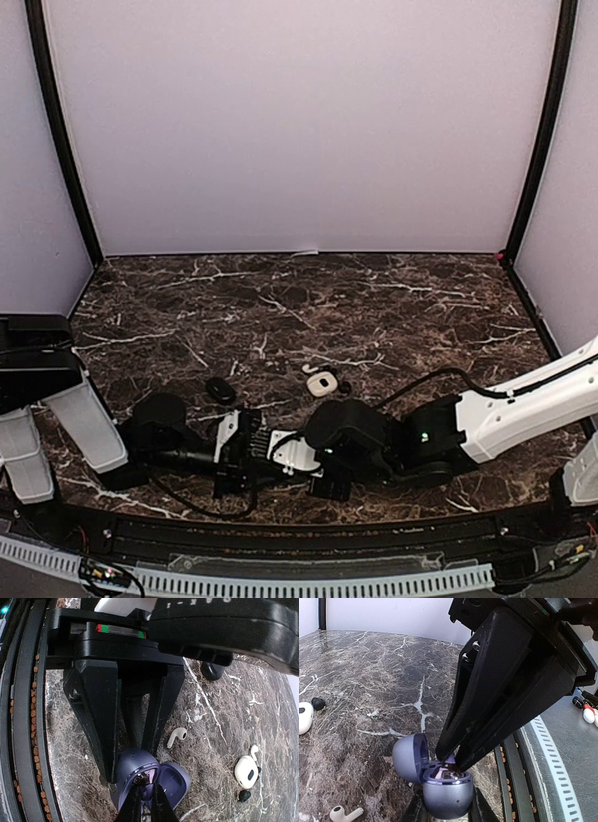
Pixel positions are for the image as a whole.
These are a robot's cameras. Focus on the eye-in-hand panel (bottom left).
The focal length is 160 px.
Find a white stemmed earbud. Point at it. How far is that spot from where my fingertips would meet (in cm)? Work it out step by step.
Where the fingertips would meet: at (145, 791), depth: about 9.4 cm
White stemmed earbud: at (179, 732), depth: about 18.8 cm
Forward = object depth - fingertip depth = 18.8 - 9.4 = 9.4 cm
Right of the fingertips: about 4.1 cm
Down from the fingertips: about -2.5 cm
Total distance = sqrt(forward^2 + right^2 + down^2) = sqrt(9.4^2 + 4.1^2 + (-2.5)^2) = 10.6 cm
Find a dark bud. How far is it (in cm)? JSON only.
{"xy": [243, 796], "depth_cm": 20.1}
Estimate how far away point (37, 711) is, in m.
0.15
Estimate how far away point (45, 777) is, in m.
0.14
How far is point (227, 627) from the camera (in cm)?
2.8
